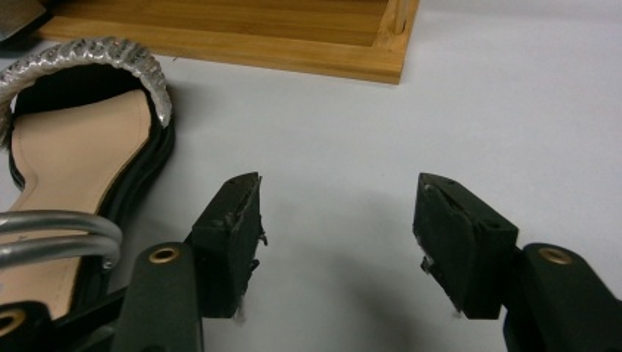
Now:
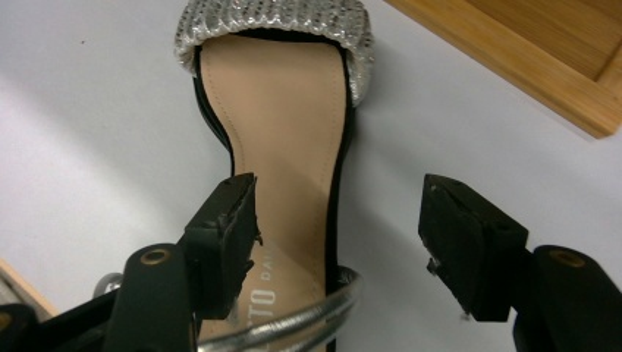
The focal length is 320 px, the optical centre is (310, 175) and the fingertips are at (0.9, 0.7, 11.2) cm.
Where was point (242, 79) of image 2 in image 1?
[51, 138]
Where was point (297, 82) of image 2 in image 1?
[104, 124]
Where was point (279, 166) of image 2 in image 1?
[67, 191]
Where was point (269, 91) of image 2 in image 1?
[76, 138]
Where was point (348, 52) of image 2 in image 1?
[142, 82]
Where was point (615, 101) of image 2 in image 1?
[390, 52]
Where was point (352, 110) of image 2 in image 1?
[160, 128]
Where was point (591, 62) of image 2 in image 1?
[364, 39]
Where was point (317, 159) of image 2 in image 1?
[105, 174]
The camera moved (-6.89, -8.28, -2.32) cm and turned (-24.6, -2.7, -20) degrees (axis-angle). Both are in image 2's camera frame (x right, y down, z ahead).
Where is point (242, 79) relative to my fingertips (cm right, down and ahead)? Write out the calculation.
In image 1: (51, 138)
Lens distortion: small
With the camera's turn undone = (51, 138) rotated by (24.6, 2.7, 20) degrees = (79, -121)
Disparity in y = -121 - 79 = -200 px
Pixels from centre = -121 - 175 = -296 px
Depth = (focal length * move down - pixels from centre * move ahead) / disparity = (320 * (-8.28) - (-296) * (-2.32)) / (-200) = (-2649.6 - 686.72) / (-200) = -3336.32 / (-200) = 16.7 cm
Right of the camera = (x - centre x) * depth / focal length = (242 - 310) * 16.7 / 320 = -3.5 cm
Down from the camera = (y - centre y) * depth / focal length = (79 - 175) * 16.7 / 320 = -5.0 cm
From the fingertips = (right, down, depth) - fingertips = (-3.5, -5.0, 16.7) - (0.9, 0.7, 11.2) = (-4.4, -5.7, 5.5) cm
Would closing now pinch that exact spot? no
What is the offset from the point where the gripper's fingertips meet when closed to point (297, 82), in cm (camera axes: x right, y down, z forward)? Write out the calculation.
In image 1: (104, 124)
Lens distortion: small
With the camera's turn undone = (104, 124) rotated by (24.6, 2.7, 20) degrees = (141, -118)
Disparity in y = -118 - 82 = -200 px
Pixels from centre = -118 - 175 = -293 px
Depth = (focal length * move down - pixels from centre * move ahead) / disparity = (320 * (-8.28) - (-293) * (-2.32)) / (-200) = (-2649.6 - 679.76) / (-200) = -3329.36 / (-200) = 16.6 cm
Right of the camera = (x - centre x) * depth / focal length = (297 - 310) * 16.6 / 320 = -0.7 cm
Down from the camera = (y - centre y) * depth / focal length = (82 - 175) * 16.6 / 320 = -4.8 cm
From the fingertips = (right, down, depth) - fingertips = (-0.7, -4.8, 16.6) - (0.9, 0.7, 11.2) = (-1.6, -5.5, 5.4) cm
Would closing now pinch that exact spot? no
